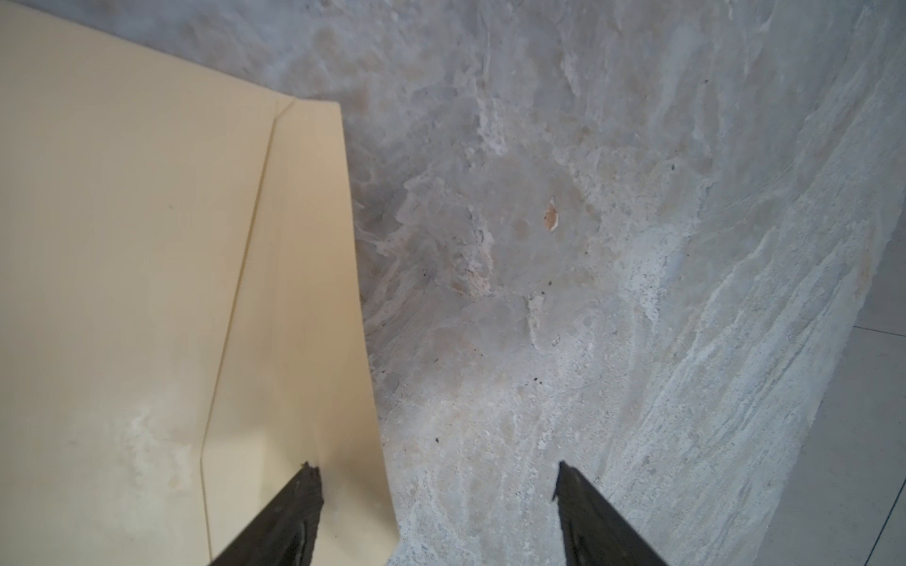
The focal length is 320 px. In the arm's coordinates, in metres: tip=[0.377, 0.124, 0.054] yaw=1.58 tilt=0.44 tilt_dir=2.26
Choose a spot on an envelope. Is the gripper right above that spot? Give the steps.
Envelope: at (123, 245)
Where the gripper would land: (400, 418)
Offset right in the picture ≈ -0.076 m
Offset up in the picture ≈ 0.067 m
Picture right, in the arm's axes = (cos(yaw), sin(yaw)) = (cos(1.58), sin(1.58)) = (-0.009, 1.000)
Picture up, in the arm's axes = (-sin(yaw), cos(yaw)) = (-1.000, -0.009)
Move = offset right × picture right + offset up × picture up = -0.076 × (-0.009, 1.000) + 0.067 × (-1.000, -0.009) = (-0.066, -0.077) m
New position = tip + move = (0.377, 0.124) + (-0.066, -0.077) = (0.311, 0.047) m
Distance to move = √((-0.066)² + (-0.077)²) = 0.101 m
Lined up (within 0.02 m)? 0.101 ≥ 0.02, so no
